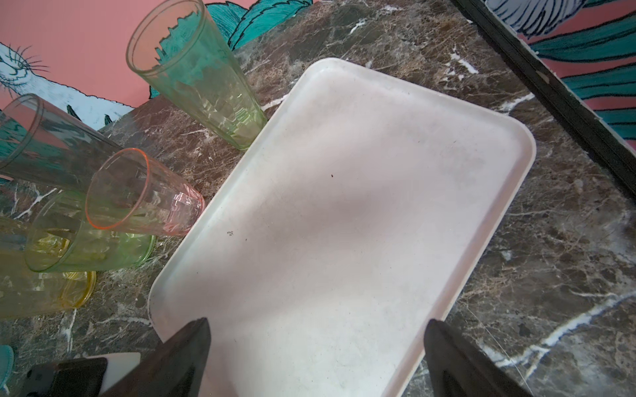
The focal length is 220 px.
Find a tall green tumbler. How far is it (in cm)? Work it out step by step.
Location: (210, 80)
Endpoints: (178, 106), (226, 43)
Apparent size = sqrt((226 - 178)^2 + (106 - 43)^2) = 79 px
Physical size: about 7.3 cm
Depth = focal length * physical size / apparent size = 220 * 7.3 / 79 = 20.3 cm
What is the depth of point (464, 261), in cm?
20.1
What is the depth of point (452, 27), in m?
0.277
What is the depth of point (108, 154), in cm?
27.6
